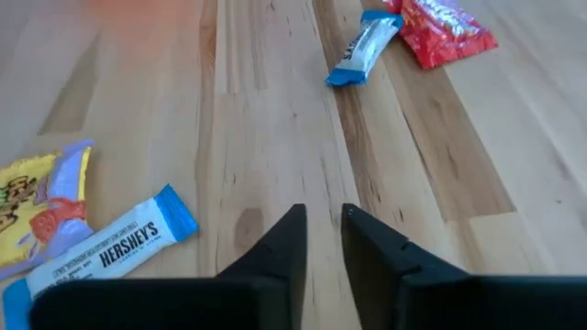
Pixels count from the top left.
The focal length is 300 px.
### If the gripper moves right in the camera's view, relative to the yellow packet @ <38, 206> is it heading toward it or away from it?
away from it

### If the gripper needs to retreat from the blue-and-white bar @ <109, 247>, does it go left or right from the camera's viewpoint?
right

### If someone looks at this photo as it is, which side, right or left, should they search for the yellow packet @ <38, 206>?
left

